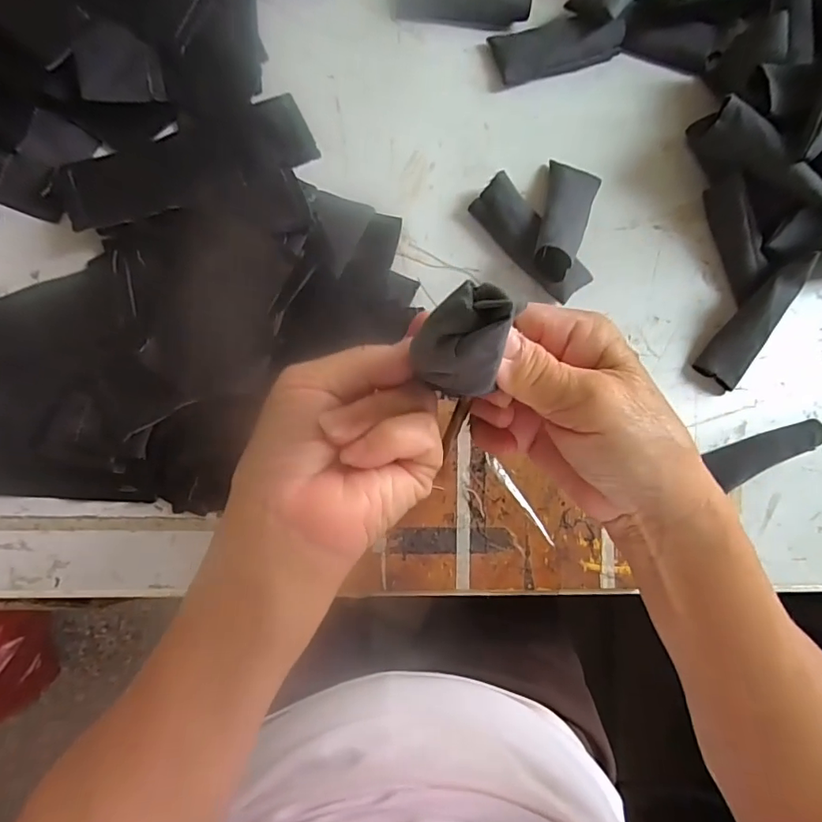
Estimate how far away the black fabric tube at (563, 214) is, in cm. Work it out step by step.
Endpoints: (578, 169), (543, 276)
True size ≈ 8.4 cm
Apparent size = sqrt((578 - 543)^2 + (276 - 169)^2) = 113 px
Focal length ≈ 520 px
Depth = focal length * true size / apparent size = 520 * 8.4 / 113 = 38.7 cm
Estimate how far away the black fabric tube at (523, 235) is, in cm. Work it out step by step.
Endpoints: (485, 187), (575, 292)
True size ≈ 10.4 cm
Apparent size = sqrt((575 - 485)^2 + (292 - 187)^2) = 138 px
Depth = focal length * true size / apparent size = 520 * 10.4 / 138 = 39.2 cm
